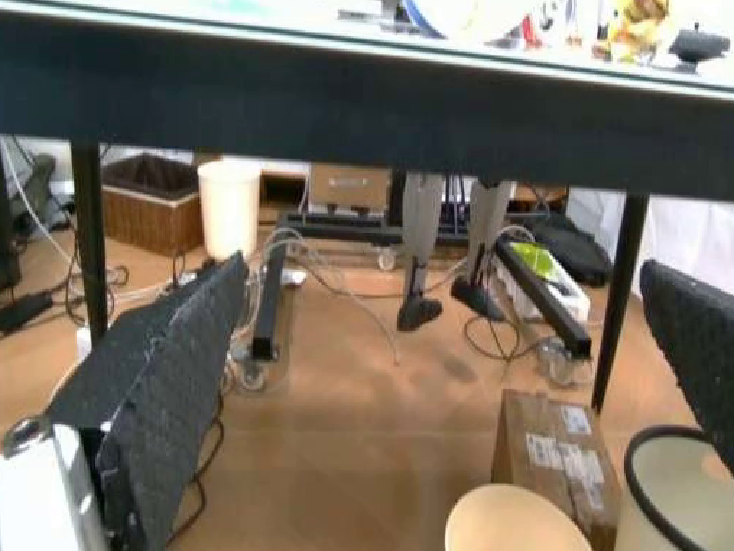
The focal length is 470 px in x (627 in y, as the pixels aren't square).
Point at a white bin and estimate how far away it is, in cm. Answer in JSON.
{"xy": [229, 181], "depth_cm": 178.4}
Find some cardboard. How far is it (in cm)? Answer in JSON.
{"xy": [549, 450], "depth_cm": 92.4}
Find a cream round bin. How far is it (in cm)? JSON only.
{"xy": [504, 532], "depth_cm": 77.7}
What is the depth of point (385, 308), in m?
1.751
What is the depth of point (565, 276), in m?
1.958
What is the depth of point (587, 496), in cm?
84.2
